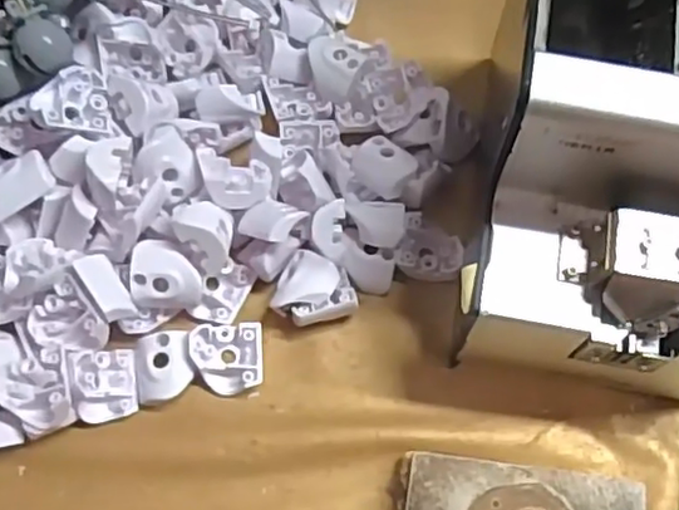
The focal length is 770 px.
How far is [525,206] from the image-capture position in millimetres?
316

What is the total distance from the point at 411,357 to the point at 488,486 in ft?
0.244

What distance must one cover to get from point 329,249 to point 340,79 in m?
0.100

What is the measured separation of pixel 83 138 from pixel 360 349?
16.0cm

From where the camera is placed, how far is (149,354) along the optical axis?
14.20 inches

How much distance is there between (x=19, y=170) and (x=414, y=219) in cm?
18.5

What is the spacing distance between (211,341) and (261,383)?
0.031 m

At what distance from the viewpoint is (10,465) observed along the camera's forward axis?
35.4 centimetres

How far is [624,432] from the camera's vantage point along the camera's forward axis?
0.354 meters

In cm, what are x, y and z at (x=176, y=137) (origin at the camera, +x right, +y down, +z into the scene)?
(-7.5, -5.5, 37.5)

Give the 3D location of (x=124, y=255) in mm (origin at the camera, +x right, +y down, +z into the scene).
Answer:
(-96, 1, 364)

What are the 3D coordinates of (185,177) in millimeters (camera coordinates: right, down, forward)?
(-72, -36, 376)

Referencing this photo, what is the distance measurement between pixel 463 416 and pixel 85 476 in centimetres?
17.3

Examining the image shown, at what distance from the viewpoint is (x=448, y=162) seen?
0.406 metres

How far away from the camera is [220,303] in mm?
380

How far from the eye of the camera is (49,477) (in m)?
0.352

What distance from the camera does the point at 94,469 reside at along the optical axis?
0.352 metres

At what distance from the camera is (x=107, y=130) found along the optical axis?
378 millimetres
